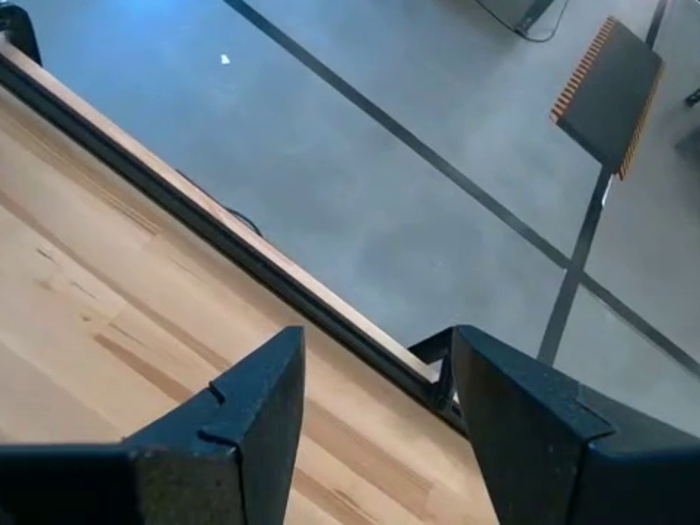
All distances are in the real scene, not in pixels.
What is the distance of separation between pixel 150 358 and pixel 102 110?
1.325 metres

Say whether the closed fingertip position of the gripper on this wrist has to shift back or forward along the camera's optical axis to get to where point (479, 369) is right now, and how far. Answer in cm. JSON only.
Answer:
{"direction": "back", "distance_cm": 1.8}

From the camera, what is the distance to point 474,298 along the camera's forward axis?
1.725 meters

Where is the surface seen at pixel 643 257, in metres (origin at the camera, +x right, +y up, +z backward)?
(1.384, 0.023, -2.239)

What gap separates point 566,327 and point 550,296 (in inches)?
5.18

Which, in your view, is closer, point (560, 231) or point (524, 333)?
point (524, 333)

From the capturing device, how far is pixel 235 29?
1830 millimetres

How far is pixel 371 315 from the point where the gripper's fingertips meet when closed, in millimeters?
1418

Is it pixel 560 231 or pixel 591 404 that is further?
pixel 560 231

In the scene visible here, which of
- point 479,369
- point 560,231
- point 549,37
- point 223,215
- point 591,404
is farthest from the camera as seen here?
point 549,37

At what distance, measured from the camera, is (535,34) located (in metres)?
2.723

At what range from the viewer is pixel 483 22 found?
8.377 ft

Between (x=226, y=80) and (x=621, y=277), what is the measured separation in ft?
6.094

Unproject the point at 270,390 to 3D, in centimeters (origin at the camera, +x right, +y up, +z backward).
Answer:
(-1.2, -1.9, -7.1)

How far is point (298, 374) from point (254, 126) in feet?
5.540

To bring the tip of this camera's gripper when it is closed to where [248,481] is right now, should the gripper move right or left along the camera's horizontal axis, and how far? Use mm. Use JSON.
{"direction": "left", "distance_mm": 21}

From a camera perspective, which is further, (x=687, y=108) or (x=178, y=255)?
(x=687, y=108)

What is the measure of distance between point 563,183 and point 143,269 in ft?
7.184

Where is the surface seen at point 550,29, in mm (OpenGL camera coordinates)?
(1185, 1376, -2803)

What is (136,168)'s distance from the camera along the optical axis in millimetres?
478

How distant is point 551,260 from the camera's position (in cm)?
198.4

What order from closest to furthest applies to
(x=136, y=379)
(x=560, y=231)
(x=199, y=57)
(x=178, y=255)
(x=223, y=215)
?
(x=136, y=379) < (x=178, y=255) < (x=223, y=215) < (x=199, y=57) < (x=560, y=231)

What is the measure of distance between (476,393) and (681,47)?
4.446m

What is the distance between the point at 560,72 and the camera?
2.649 metres

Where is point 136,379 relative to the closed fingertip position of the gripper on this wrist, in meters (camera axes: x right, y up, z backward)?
(-0.195, -0.084, -0.298)

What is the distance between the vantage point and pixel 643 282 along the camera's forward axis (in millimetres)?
2166

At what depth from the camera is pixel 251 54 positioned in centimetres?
180.6
